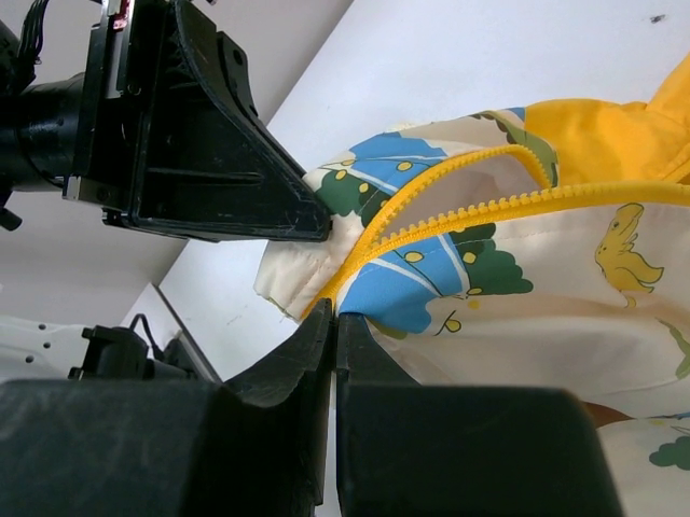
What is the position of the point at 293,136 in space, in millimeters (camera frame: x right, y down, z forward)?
(-103, -202, 715)

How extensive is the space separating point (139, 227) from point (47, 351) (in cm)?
35.0

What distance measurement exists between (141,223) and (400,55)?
1.825ft

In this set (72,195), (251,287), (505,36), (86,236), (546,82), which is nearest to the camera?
(72,195)

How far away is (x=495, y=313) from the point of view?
14.7cm

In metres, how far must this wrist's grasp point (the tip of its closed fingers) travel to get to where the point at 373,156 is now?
0.07

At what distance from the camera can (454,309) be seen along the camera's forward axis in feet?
0.47

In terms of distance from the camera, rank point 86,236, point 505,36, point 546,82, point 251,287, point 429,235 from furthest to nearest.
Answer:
point 86,236
point 251,287
point 505,36
point 546,82
point 429,235

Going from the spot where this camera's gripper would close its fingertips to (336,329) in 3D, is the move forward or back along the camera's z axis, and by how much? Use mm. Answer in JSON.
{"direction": "back", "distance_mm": 33}

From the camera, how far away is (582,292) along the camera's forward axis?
5.87 inches

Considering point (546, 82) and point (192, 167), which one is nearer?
point (192, 167)

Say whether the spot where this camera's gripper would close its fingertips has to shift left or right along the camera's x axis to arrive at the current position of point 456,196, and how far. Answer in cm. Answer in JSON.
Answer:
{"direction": "right", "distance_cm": 4.4}

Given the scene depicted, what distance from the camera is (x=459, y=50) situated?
0.55 metres

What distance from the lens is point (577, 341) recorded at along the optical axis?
156 mm

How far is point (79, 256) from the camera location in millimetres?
697

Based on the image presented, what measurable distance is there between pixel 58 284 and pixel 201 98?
673 millimetres

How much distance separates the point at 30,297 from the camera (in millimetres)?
674

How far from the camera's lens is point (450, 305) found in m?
0.14

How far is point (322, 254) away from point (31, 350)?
1.350ft

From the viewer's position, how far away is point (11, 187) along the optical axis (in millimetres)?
229

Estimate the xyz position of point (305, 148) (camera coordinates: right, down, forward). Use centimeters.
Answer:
(-7.8, -17.1, 67.2)

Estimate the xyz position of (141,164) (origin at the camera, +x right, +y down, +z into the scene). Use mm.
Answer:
(-89, -38, 175)

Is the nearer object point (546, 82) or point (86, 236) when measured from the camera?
point (546, 82)

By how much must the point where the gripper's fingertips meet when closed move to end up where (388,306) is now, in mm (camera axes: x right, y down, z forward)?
(16, -3, -17)

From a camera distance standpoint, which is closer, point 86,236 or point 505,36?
point 505,36

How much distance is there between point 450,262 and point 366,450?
110 mm

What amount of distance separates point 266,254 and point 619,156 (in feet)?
0.90
